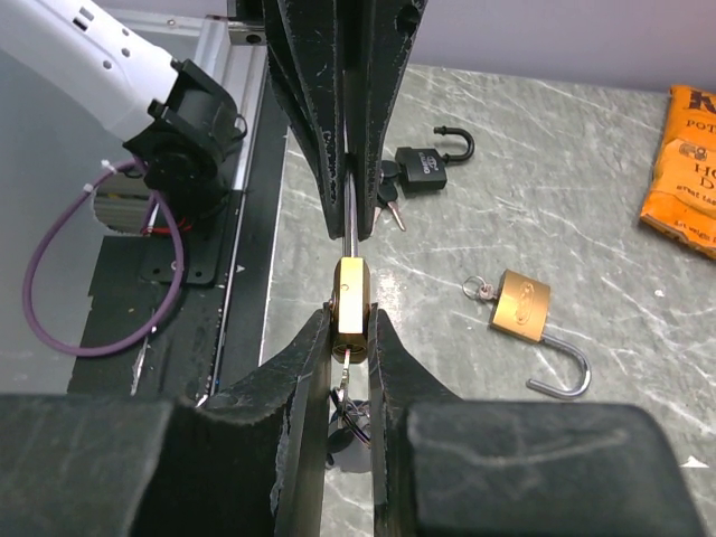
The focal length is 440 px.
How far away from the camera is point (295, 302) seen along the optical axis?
1.439 feet

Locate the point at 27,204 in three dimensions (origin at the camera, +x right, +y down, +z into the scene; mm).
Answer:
(-347, -63, 446)

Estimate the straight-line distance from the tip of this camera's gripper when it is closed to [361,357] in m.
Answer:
0.02

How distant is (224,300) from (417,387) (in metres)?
0.38

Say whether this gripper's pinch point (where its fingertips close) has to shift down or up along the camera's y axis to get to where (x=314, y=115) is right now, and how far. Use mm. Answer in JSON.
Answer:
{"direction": "up", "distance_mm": 70}

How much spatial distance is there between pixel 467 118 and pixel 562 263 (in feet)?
0.74

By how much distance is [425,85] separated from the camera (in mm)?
595

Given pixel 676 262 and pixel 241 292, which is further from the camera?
pixel 676 262

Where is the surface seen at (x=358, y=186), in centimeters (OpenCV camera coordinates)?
(-0.3, -3.0, 16.6)

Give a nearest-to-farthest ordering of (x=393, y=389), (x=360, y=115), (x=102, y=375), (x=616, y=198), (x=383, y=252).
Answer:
(x=393, y=389) < (x=360, y=115) < (x=102, y=375) < (x=383, y=252) < (x=616, y=198)

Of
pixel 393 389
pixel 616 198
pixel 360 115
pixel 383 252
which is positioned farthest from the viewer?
pixel 616 198

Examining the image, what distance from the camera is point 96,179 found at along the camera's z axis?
0.46m

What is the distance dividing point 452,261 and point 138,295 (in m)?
0.32

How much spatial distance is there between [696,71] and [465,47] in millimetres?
359

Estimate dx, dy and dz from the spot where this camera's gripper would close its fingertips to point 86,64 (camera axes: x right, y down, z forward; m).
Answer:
(-0.187, -0.157, 0.150)

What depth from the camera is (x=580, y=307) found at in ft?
1.55

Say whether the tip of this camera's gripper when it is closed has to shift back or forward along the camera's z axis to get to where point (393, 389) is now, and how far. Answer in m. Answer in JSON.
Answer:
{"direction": "back", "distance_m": 0.069}

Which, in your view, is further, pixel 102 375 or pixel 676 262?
pixel 676 262

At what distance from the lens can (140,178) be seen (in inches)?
18.60

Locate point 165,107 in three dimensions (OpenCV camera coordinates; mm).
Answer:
(-154, -121, 334)

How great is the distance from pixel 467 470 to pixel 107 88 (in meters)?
0.37

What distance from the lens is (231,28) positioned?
0.586 ft

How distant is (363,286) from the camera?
0.14 m

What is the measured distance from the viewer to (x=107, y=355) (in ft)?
1.28

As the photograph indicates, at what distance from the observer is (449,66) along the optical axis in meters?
0.64

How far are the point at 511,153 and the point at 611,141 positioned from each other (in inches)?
5.99

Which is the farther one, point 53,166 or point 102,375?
point 53,166
